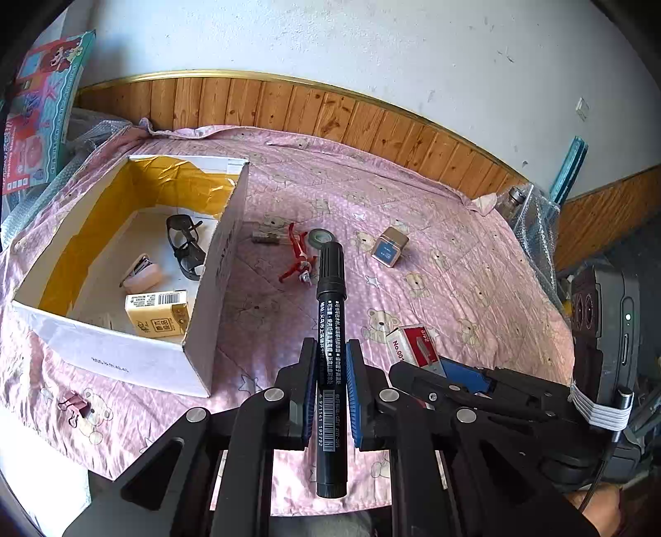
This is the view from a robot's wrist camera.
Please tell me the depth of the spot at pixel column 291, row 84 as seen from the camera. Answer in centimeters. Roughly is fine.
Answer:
56
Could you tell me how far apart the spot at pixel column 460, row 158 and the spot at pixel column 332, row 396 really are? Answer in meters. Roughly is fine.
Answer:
0.92
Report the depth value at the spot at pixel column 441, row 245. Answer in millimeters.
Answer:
568
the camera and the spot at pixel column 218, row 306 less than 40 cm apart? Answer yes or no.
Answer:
Yes
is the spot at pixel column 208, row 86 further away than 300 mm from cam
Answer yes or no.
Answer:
Yes
